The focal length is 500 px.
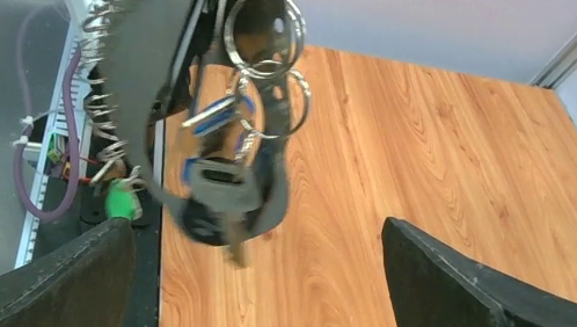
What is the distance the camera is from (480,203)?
691 millimetres

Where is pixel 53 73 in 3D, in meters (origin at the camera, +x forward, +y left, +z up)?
(0.584, 0.282, 0.108)

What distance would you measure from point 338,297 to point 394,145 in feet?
0.856

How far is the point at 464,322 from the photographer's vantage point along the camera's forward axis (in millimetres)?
94

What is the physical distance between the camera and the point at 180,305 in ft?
1.533

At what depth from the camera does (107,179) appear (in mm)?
511

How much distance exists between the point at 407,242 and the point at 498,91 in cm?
83.0

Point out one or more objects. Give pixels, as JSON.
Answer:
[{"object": "keys", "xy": [223, 193]}, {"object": "keyring", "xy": [148, 35]}]

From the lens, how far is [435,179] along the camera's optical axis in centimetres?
69.1

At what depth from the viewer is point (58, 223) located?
0.473m

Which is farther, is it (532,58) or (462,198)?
(532,58)

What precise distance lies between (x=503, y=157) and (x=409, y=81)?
18.4 cm

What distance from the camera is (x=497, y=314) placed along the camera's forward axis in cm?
8.0

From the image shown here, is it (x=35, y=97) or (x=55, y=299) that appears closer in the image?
(x=55, y=299)

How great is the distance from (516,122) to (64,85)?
692 millimetres

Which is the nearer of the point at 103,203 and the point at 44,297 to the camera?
the point at 44,297

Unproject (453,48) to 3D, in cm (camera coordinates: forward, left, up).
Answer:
(89.1, -28.9, 20.2)

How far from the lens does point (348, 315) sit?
520 millimetres
